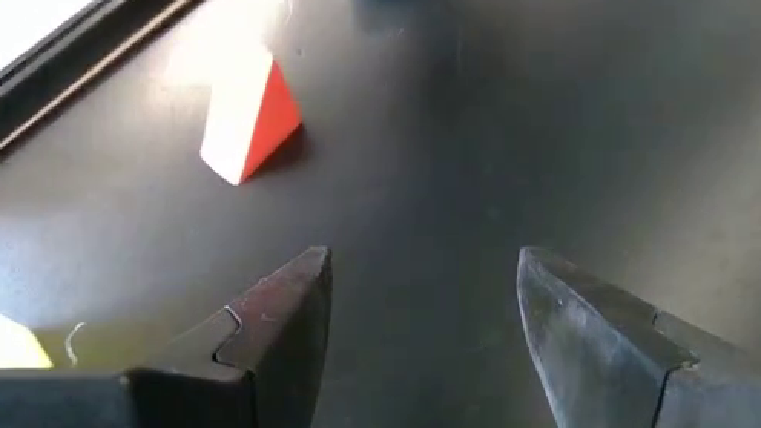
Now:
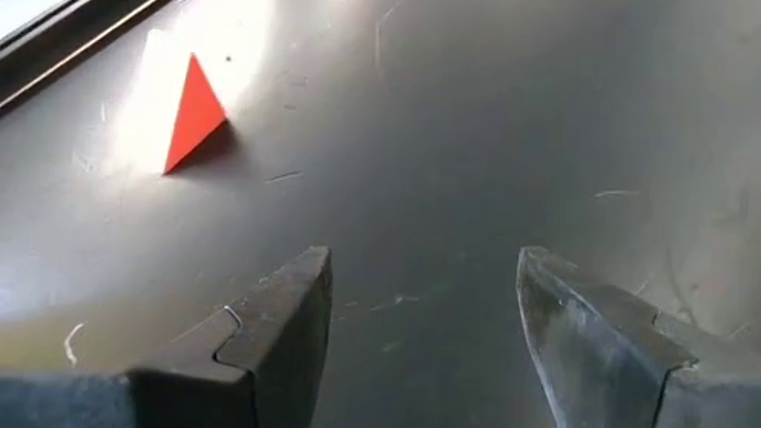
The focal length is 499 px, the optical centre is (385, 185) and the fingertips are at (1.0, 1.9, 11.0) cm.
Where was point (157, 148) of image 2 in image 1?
[235, 157]
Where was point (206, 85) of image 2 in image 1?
[285, 91]
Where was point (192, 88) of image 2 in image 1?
[271, 95]
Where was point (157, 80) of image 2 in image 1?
[235, 89]
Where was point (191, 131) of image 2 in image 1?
[268, 137]
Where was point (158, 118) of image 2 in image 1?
[237, 127]
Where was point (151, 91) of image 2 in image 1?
[228, 101]
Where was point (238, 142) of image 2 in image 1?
[312, 147]
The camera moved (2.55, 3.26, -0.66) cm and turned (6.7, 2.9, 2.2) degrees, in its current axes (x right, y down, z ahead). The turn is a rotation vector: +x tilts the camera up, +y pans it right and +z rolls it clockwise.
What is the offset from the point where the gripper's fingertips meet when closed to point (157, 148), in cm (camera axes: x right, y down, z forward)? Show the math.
Match in image 1: (235, 157)
Lens distortion: small
With the camera's turn undone = (235, 157) rotated by (-6.7, -2.9, -2.2) degrees = (207, 222)
Parallax in y = 222 − 148 = 74 px
Pixels from centre = 222 − 185 = 37 px
Depth = (focal length × move down − pixels from centre × move ahead) ÷ parallax = (499 × 3.26 − 37 × (-0.66)) ÷ 74 = (1626.74 − (-24.42)) ÷ 74 = 1651.16 ÷ 74 = 22.3 cm
Right of the camera = (x − centre x) × depth ÷ focal length = (157 − 385) × 22.3 ÷ 499 = -10.2 cm
Down from the camera = (y − centre y) × depth ÷ focal length = (148 − 185) × 22.3 ÷ 499 = -1.7 cm
Offset = (right, down, depth) − fingertips = (-10.2, -1.7, 22.3) − (1.0, 1.9, 11.0) = (-11.2, -3.6, 11.3) cm
If I closed now, would that point be between the fingertips? no
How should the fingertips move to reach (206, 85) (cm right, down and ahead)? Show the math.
Match in image 1: (285, 91)
Lens distortion: small
With the camera's turn undone = (285, 91) rotated by (-6.7, -2.9, -2.2) degrees = (258, 154)
Parallax in y = 154 − 85 = 69 px
Pixels from centre = 154 − 185 = -31 px
Depth = (focal length × move down − pixels from centre × move ahead) ÷ parallax = (499 × 3.26 − (-31) × (-0.66)) ÷ 69 = (1626.74 − 20.46) ÷ 69 = 1606.28 ÷ 69 = 23.3 cm
Right of the camera = (x − centre x) × depth ÷ focal length = (206 − 385) × 23.3 ÷ 499 = -8.4 cm
Down from the camera = (y − centre y) × depth ÷ focal length = (85 − 185) × 23.3 ÷ 499 = -4.7 cm
Offset = (right, down, depth) − fingertips = (-8.4, -4.7, 23.3) − (1.0, 1.9, 11.0) = (-9.4, -6.6, 12.3) cm
If I closed now, would that point be between the fingertips? no
